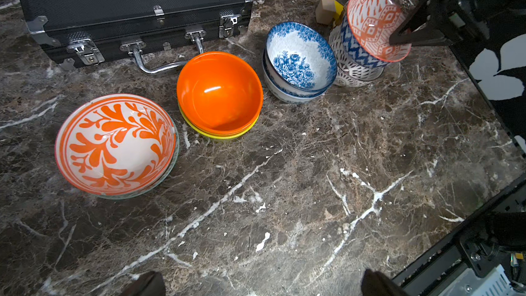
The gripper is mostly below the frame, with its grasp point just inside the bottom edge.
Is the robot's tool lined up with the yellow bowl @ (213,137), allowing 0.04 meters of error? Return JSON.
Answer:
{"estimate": false}
